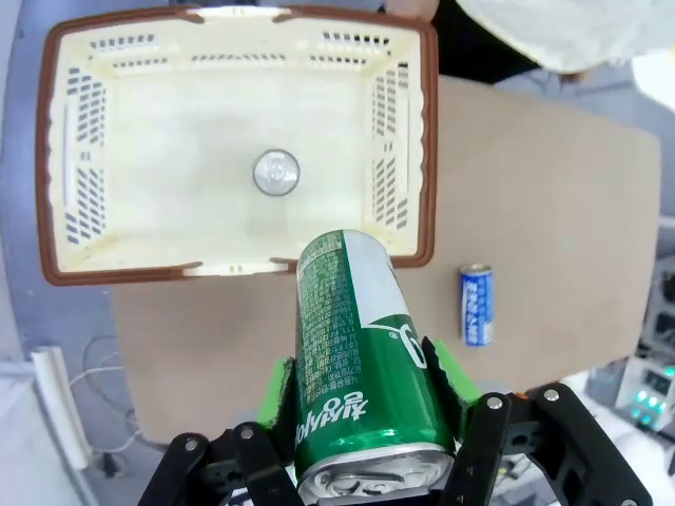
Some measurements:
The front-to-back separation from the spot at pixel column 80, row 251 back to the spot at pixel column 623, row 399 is 78.6 inches.
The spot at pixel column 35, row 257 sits 49.2 inches from the camera.
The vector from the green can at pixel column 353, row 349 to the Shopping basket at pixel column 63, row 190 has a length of 13.9 inches.
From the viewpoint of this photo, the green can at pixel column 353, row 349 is 4.8 inches away.
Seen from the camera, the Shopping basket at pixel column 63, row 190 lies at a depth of 12.3 inches.
